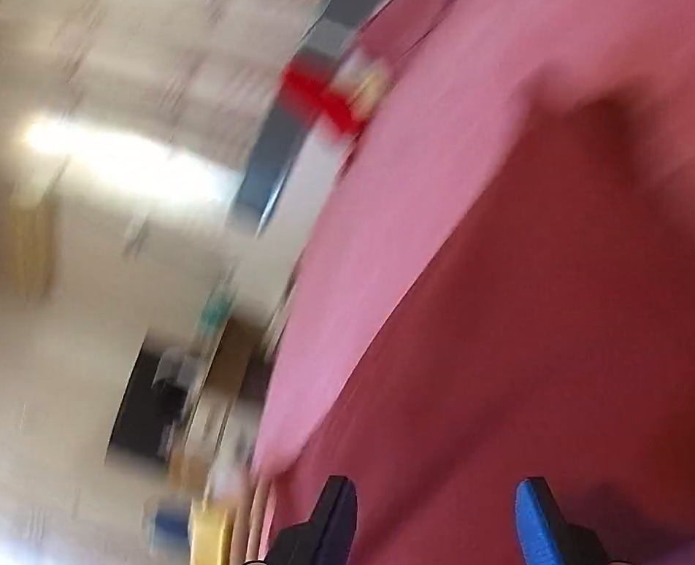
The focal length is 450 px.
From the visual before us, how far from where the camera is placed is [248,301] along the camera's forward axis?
7.938 ft

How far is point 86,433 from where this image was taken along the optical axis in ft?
6.98

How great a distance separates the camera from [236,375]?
227.2cm

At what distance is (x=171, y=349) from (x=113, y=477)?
2.609 ft

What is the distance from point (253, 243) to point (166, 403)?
993 millimetres

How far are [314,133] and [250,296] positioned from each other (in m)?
0.99

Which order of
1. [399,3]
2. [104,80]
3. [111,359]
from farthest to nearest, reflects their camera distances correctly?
[111,359] > [104,80] > [399,3]

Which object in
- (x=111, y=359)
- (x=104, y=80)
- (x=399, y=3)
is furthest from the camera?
(x=111, y=359)

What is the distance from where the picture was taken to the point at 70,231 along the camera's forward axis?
236.8 cm

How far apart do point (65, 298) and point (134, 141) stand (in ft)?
4.22

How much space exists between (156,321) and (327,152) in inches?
62.14

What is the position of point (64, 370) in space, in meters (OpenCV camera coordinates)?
(-1.733, 0.417, 2.305)

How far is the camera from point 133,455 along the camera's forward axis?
82.85 inches

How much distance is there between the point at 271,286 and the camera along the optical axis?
2.32 m

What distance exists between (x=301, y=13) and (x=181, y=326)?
189.2 cm

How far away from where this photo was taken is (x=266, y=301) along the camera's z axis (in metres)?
2.38

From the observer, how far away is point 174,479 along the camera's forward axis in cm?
199.2

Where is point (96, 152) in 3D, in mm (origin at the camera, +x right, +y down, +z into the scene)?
(-1307, -721, 2012)

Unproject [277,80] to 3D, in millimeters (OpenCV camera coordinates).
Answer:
(-307, -814, 1676)

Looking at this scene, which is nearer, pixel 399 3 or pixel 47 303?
pixel 399 3

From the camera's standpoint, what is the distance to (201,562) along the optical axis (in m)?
0.61

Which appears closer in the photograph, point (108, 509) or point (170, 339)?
point (108, 509)

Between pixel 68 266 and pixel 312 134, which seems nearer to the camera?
pixel 312 134
